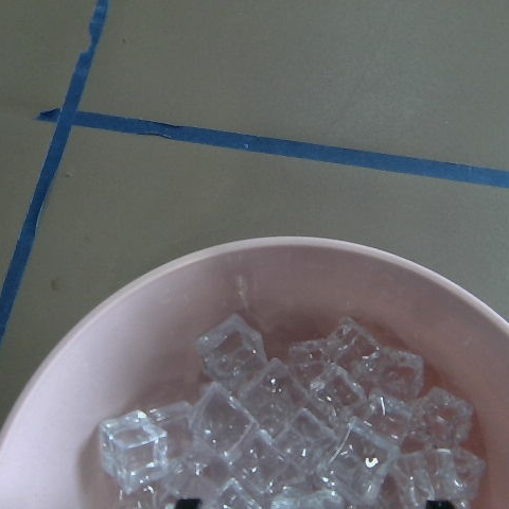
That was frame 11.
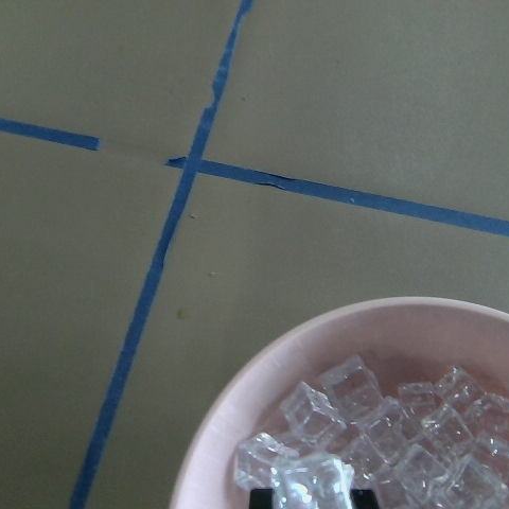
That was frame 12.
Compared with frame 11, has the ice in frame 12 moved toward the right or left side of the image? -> Right.
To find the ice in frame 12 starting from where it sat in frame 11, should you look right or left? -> Right.
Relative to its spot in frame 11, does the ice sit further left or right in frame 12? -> Right.
